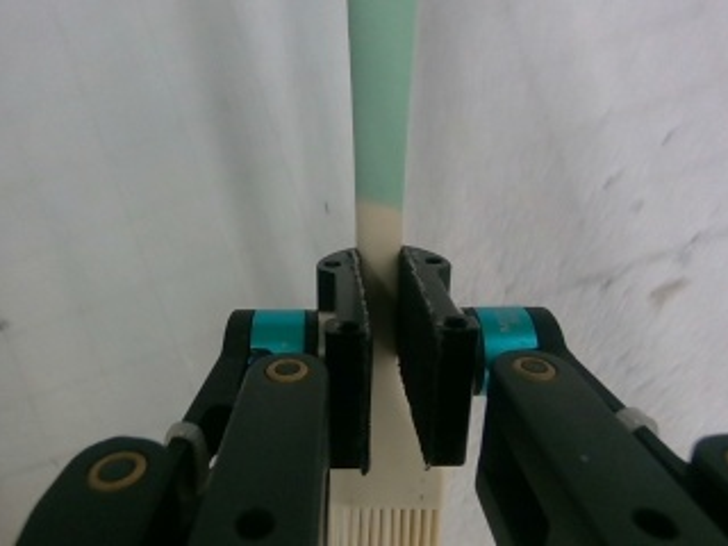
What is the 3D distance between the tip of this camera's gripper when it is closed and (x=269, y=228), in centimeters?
4.0

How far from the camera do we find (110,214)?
13.4cm

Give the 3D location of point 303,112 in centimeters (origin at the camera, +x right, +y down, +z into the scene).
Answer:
(-1.7, -4.4, 13.4)

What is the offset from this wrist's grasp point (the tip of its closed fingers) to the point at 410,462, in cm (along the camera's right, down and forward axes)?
(1.0, 3.7, 0.2)

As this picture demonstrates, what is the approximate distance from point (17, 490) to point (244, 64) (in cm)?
14.1

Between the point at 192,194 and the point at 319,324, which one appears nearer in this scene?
the point at 319,324

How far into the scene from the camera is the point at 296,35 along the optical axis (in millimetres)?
133

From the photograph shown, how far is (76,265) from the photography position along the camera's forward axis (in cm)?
13.5

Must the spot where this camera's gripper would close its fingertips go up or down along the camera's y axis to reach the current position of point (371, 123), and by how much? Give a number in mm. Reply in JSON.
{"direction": "up", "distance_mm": 36}

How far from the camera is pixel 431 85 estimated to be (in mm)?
135

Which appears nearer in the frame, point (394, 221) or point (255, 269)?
point (394, 221)

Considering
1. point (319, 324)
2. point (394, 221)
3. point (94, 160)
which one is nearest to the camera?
point (319, 324)

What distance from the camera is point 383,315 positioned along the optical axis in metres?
0.110

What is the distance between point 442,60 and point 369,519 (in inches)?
4.69

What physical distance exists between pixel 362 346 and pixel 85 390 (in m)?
0.104

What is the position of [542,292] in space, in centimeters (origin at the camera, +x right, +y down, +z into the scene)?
(4.9, 0.5, 14.0)

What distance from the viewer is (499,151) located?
0.449 feet

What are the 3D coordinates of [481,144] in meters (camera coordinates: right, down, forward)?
(0.031, -0.035, 0.136)

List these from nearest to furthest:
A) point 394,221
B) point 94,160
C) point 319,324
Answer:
point 319,324
point 394,221
point 94,160

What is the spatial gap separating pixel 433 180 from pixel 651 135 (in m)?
0.059

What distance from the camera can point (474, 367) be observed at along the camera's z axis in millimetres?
78

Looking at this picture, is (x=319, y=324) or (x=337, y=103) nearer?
(x=319, y=324)

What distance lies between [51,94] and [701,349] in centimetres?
19.4

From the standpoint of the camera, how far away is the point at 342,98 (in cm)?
13.5

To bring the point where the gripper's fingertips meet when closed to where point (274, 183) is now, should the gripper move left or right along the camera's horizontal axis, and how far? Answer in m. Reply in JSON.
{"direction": "left", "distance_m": 0.025}

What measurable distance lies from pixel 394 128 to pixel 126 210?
0.082 meters

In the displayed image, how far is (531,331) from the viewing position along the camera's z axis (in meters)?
0.083
